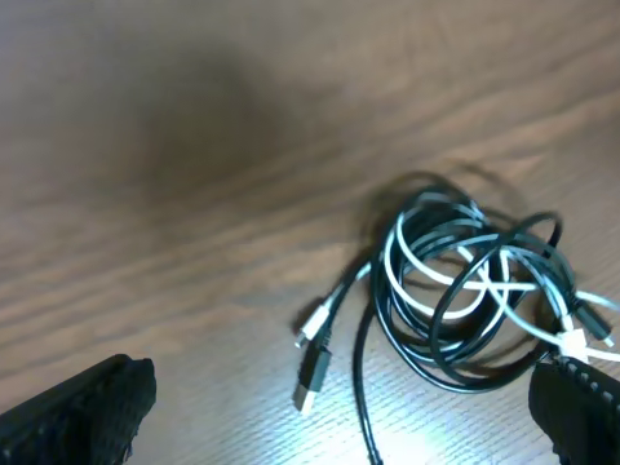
Please verify whether the lens is less than 9 centimeters from the point at (408, 255).
=> nope
What's the depth of the silvery plug @ (314, 375) in this frame in centimetres? Leave out the unit.
=> 21.1
Give the depth of the point at (367, 244) relative to the camera. In centimetres, please. Leave out the unit.
=> 23.2
Estimate how far from the lens the point at (226, 244) is. In centimetres, please. Leave out the unit.
=> 22.8
